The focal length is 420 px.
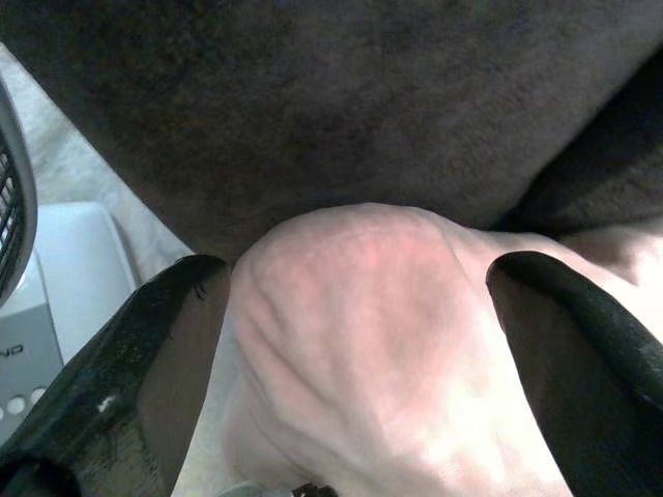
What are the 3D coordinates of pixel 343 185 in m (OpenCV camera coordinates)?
(0.004, -0.022, 0.162)

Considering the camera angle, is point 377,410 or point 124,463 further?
point 377,410

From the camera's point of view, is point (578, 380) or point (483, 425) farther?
point (483, 425)

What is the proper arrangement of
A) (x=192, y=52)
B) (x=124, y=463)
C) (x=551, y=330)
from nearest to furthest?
(x=124, y=463) < (x=551, y=330) < (x=192, y=52)

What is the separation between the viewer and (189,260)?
9.1 cm

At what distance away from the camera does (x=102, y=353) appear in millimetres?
61

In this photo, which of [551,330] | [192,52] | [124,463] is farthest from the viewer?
[192,52]

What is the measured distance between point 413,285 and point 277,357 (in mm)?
56

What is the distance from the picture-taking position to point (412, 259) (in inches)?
6.01

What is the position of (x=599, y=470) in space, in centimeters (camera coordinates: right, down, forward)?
(4.1, 3.5, 6.4)

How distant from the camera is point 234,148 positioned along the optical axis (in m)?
0.129

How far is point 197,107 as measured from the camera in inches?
4.40

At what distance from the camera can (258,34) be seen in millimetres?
96

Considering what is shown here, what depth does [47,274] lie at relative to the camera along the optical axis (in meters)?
0.406

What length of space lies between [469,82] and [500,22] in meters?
0.020

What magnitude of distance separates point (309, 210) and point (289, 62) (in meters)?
0.074

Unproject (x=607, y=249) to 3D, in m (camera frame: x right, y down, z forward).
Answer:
(0.146, 0.003, 0.222)

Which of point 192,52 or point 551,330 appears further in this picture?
point 192,52

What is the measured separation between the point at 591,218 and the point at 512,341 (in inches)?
6.47

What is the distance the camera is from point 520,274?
3.52 inches

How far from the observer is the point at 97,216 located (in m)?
0.484

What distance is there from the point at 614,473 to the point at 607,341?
0.019 m

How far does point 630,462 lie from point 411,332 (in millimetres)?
90
